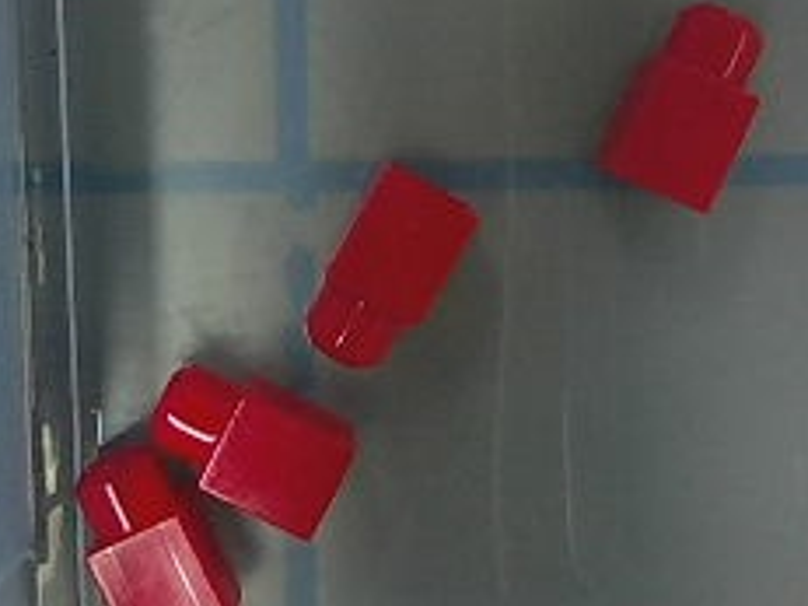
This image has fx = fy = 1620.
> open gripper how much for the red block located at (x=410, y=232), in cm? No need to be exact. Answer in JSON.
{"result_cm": 3}
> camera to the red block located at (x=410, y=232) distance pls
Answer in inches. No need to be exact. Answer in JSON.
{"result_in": 18}
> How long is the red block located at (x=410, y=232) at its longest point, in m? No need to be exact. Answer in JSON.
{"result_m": 0.06}
